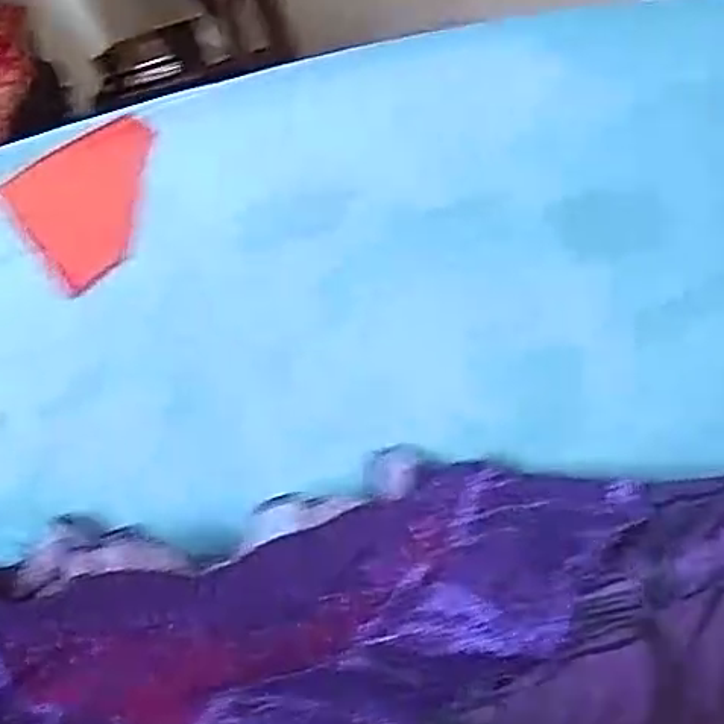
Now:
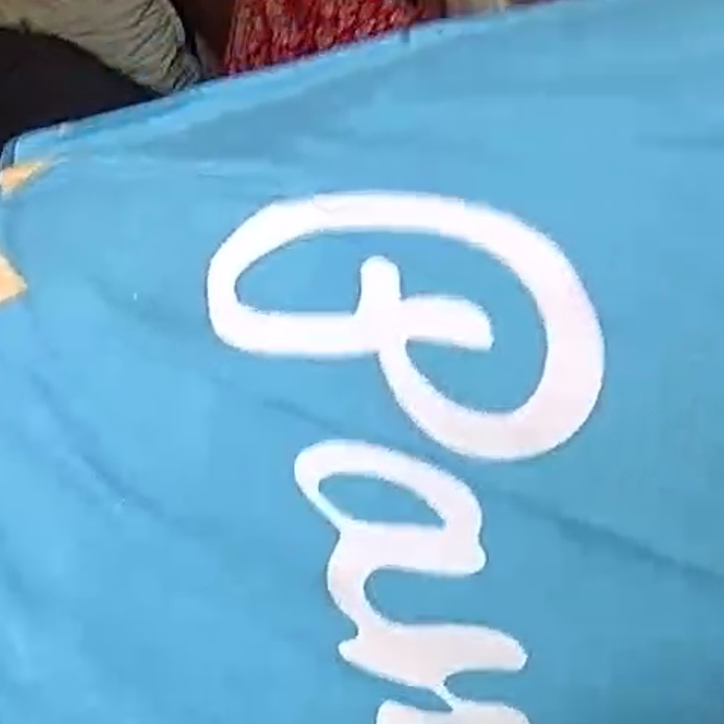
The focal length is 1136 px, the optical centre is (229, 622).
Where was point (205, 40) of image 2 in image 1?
out of view
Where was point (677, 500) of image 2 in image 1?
out of view
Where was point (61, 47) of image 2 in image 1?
out of view
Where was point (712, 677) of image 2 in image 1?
out of view
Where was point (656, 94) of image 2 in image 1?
out of view
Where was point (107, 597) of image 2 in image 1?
out of view
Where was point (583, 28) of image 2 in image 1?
out of view
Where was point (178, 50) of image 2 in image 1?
out of view
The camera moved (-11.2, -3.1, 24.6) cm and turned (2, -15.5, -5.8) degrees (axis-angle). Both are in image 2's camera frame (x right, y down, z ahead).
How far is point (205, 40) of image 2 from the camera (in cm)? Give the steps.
Same point in image 1: out of view, so can't triangulate
Estimated depth ≈ 166.4 cm
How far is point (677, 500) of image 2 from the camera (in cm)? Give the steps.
Same point in image 1: out of view, so can't triangulate
Estimated depth ≈ 19.9 cm
